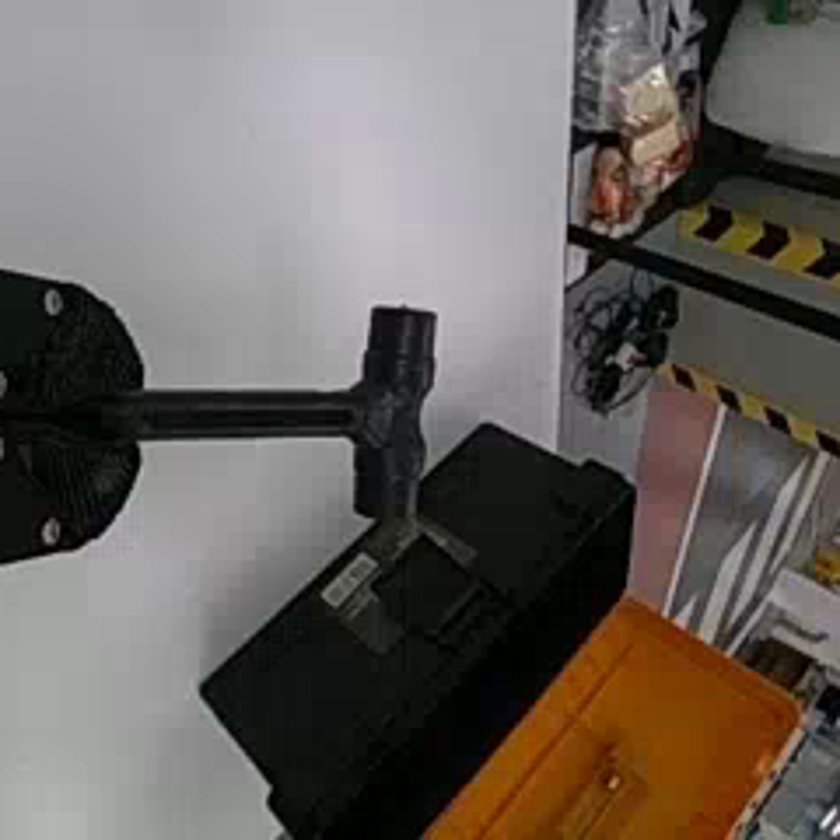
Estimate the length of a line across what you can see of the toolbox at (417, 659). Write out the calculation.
Actual span ≈ 34.3 cm
Opposite edges: (271, 798), (614, 473)
Apparent span = sqrt((614 - 271)^2 + (798 - 473)^2) = 473 px
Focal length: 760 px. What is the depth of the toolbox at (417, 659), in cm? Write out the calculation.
Depth = focal length * actual span / apparent span = 760 * 34.3 / 473 = 55.1 cm
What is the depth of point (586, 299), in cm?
235.3
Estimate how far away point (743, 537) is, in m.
5.850
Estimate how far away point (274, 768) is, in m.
0.495
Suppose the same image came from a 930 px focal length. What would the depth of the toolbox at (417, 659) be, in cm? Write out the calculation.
Depth = focal length * actual span / apparent span = 930 * 34.3 / 473 = 67.4 cm
